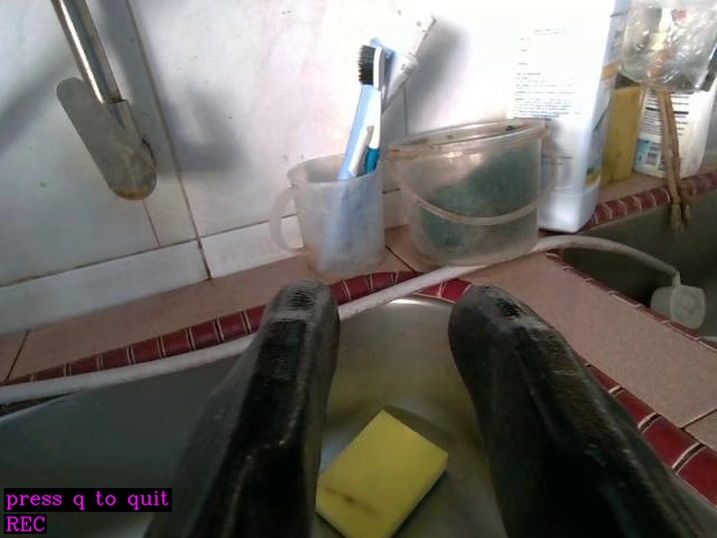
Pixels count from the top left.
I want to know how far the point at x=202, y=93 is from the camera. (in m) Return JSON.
{"answer_m": 0.312}
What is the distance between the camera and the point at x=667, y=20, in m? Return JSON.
{"answer_m": 0.382}
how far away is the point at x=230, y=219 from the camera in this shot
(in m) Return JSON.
{"answer_m": 0.355}
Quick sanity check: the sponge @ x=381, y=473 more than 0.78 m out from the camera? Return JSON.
{"answer": false}
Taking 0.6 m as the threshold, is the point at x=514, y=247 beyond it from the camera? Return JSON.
{"answer": false}
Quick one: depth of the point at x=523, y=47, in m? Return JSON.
{"answer_m": 0.337}
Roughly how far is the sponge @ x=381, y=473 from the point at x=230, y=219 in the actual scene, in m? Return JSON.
{"answer_m": 0.226}
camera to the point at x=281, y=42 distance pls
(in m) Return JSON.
{"answer_m": 0.318}
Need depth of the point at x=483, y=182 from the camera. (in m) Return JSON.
{"answer_m": 0.297}
